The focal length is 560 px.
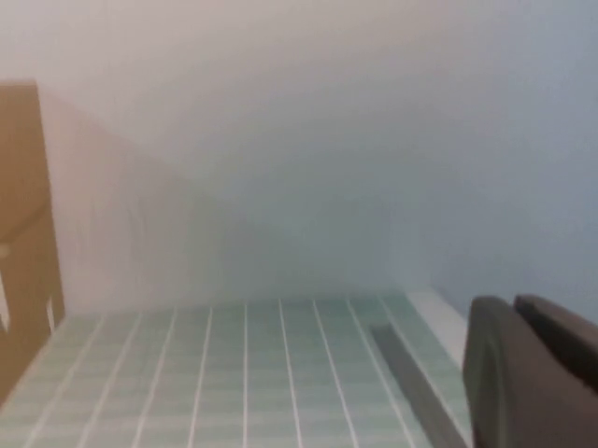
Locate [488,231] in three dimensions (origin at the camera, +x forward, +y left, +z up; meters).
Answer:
(0.775, -0.268, -0.001)

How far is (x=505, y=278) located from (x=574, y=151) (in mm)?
193

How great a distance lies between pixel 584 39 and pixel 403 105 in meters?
0.23

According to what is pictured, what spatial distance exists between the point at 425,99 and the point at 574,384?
2.226 feet

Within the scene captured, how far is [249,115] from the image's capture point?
0.69 m

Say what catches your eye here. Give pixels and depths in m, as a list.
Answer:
- pale wall (327, 140): 0.714 m
- dark strip (416, 386): 0.566 m

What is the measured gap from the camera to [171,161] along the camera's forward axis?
0.71 metres

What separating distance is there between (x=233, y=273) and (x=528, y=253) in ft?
1.35

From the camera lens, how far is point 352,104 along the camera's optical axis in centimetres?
70.1

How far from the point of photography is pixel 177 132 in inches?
27.40

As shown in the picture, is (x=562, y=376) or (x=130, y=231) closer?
(x=562, y=376)

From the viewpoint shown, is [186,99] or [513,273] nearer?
[186,99]

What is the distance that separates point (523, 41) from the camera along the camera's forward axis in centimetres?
69.1

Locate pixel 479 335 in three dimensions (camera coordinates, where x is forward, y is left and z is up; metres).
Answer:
(0.105, -0.035, -0.019)

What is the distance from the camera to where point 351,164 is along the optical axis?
2.388ft

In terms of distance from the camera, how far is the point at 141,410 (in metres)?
0.54

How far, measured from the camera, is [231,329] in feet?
2.32
